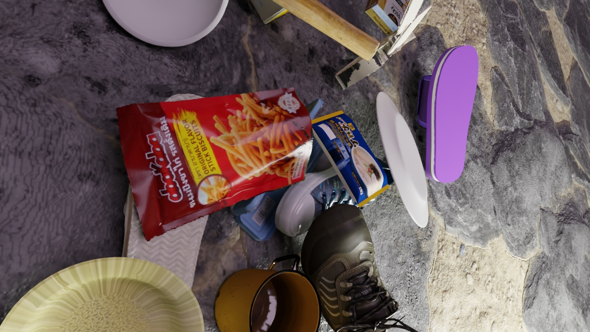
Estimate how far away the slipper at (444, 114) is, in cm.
85.6
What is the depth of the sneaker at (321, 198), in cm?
62.3
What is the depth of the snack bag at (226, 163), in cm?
47.6
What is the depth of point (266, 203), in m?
0.558
